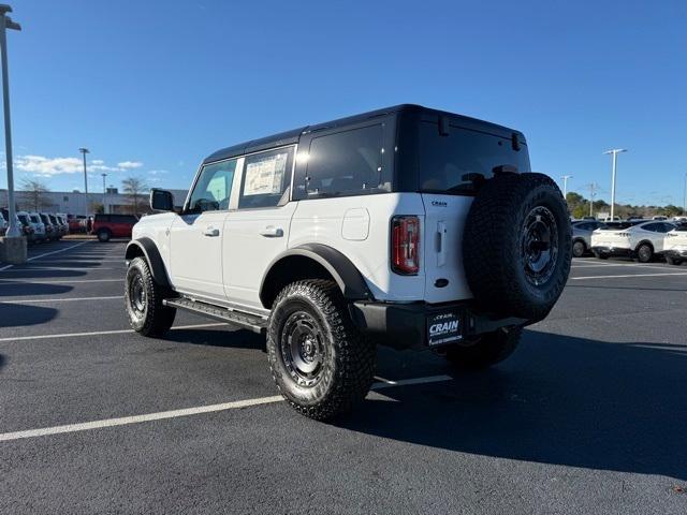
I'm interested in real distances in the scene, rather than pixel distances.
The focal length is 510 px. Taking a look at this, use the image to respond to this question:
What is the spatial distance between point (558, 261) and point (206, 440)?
2857mm

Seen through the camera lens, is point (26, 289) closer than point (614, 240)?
Yes

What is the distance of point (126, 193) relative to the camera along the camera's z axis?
205 ft

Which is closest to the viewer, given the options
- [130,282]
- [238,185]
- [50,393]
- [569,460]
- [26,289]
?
[569,460]

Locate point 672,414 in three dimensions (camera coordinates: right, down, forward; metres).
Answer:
(2.49, 1.19, 3.88)

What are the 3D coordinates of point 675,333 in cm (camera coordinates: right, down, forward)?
(442, 101, 681)

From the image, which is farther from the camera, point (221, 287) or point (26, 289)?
point (26, 289)

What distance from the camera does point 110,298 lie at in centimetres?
930

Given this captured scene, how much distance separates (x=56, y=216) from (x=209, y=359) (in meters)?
32.3

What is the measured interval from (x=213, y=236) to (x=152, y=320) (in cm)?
160

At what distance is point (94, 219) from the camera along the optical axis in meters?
32.8

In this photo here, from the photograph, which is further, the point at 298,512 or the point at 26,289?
the point at 26,289

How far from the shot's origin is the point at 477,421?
374cm

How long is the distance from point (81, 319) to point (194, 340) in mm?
2274

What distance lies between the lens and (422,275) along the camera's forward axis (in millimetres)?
3379

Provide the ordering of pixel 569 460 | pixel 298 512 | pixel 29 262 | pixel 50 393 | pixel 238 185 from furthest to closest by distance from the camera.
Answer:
pixel 29 262
pixel 238 185
pixel 50 393
pixel 569 460
pixel 298 512

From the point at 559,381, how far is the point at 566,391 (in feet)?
0.93

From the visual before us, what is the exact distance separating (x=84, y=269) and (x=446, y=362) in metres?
12.7

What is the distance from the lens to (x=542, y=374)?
4.92 metres

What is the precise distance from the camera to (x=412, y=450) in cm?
326

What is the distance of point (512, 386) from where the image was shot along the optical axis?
4555 mm

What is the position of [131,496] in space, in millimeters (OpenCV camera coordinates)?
(-1102, 1241, 2662)

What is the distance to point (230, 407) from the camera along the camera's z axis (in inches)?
155
